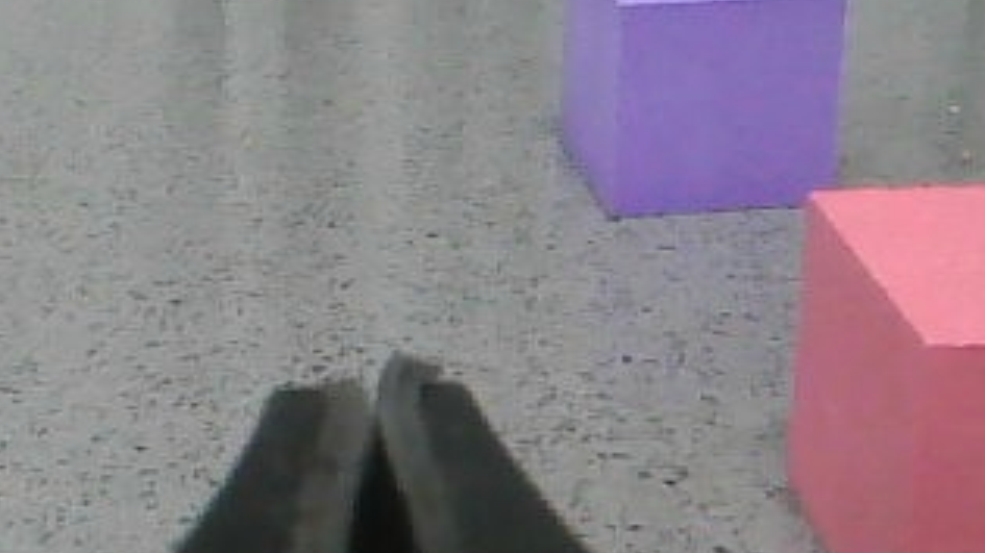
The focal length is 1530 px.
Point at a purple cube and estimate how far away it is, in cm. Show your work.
Location: (698, 45)
Opposite edges: (564, 79), (839, 79)
Span in pixels = 839 - 564 = 275 px
Actual span ≈ 7.8 cm
Distance from the camera = focal length * actual span / span in pixels = 1530 * 7.8 / 275 = 43.4 cm
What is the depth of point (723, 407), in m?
0.32
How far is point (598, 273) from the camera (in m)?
0.38
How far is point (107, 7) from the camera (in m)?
0.63
